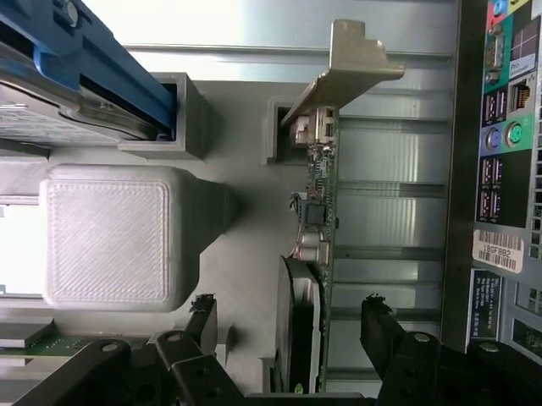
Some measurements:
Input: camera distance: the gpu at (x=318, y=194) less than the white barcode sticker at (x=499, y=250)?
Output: yes
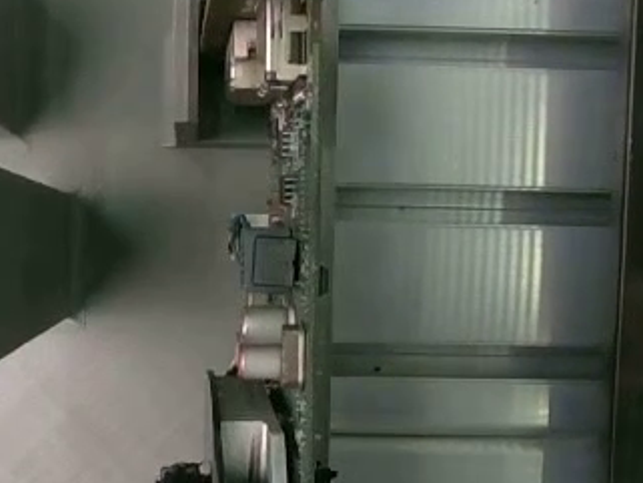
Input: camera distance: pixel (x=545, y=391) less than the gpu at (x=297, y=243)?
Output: no
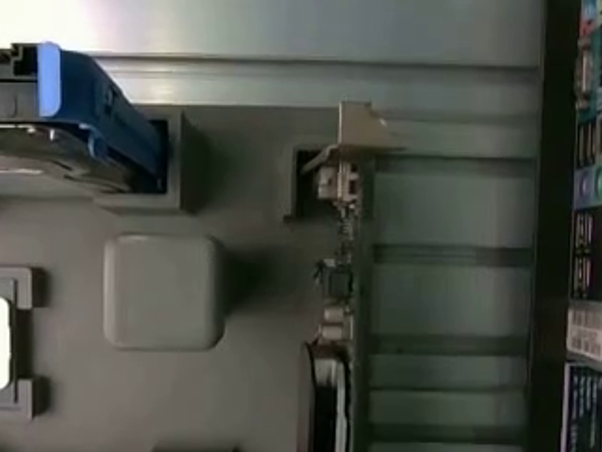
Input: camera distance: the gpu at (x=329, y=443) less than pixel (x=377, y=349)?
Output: yes
